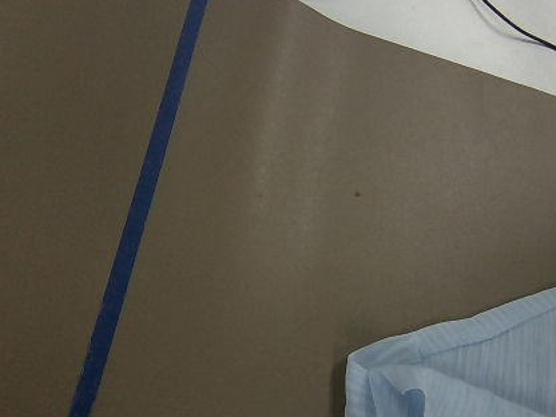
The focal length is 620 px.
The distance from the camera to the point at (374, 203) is 37.5 cm.
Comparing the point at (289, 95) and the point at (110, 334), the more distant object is the point at (289, 95).
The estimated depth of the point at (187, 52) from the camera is 37.9 cm.
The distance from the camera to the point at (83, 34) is 36.7 cm.
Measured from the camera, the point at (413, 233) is 37.5 cm away.
